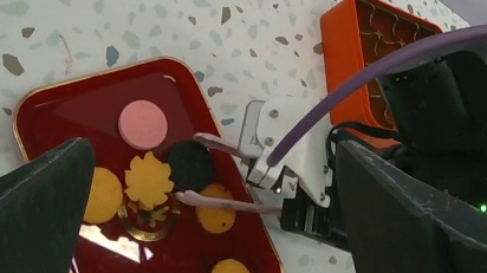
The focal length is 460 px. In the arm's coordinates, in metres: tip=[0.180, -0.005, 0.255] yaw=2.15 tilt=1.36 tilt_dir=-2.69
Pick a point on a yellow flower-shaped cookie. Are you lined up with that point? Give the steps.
Yellow flower-shaped cookie: at (149, 183)
Spot straight below the gripper: (52, 242)
Error right in the image ≈ 0.066 m
Error up in the image ≈ 0.049 m
Image right, in the arm's axes = (cos(yaw), sin(yaw)) = (cos(2.15), sin(2.15)) = (-0.547, 0.837)
Image up, in the arm's axes = (-sin(yaw), cos(yaw)) = (-0.837, -0.547)
Move = error right × image right + error up × image up = 0.066 × (-0.547, 0.837) + 0.049 × (-0.837, -0.547) = (-0.077, 0.028) m
New position = tip + move = (0.180, -0.005) + (-0.077, 0.028) = (0.103, 0.023) m
Length of the move = √((-0.077)² + 0.028²) = 0.082 m
Lined up (within 0.02 m)? 0.082 ≥ 0.02, so no
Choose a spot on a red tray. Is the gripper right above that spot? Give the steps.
Red tray: at (141, 268)
Spot straight below the gripper: (52, 242)
Error right in the image ≈ 0.069 m
Error up in the image ≈ -0.014 m
Image right, in the arm's axes = (cos(yaw), sin(yaw)) = (cos(2.15), sin(2.15)) = (-0.547, 0.837)
Image up, in the arm's axes = (-sin(yaw), cos(yaw)) = (-0.837, -0.547)
Move = error right × image right + error up × image up = 0.069 × (-0.547, 0.837) + (-0.014) × (-0.837, -0.547) = (-0.026, 0.065) m
New position = tip + move = (0.180, -0.005) + (-0.026, 0.065) = (0.154, 0.060) m
Length of the move = √((-0.026)² + 0.065²) = 0.070 m
Lined up (within 0.02 m)? 0.070 ≥ 0.02, so no
